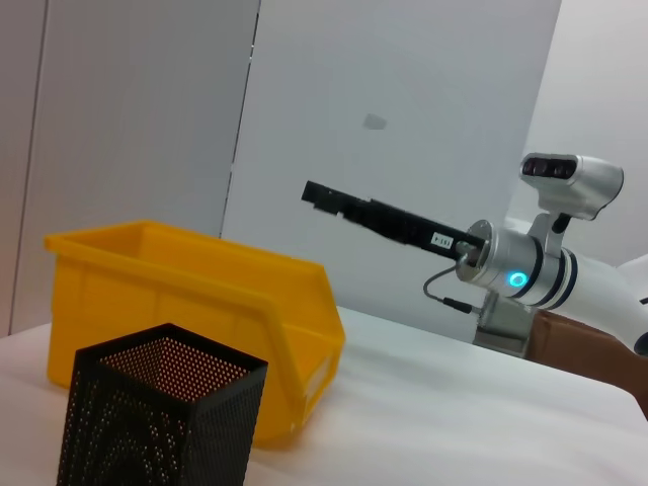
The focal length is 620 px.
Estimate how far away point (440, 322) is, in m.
0.887
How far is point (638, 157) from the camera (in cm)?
268.2
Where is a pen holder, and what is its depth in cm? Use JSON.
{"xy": [163, 415], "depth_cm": 28.2}
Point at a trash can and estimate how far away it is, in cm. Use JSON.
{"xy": [204, 305], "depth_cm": 43.8}
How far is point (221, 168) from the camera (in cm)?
87.9
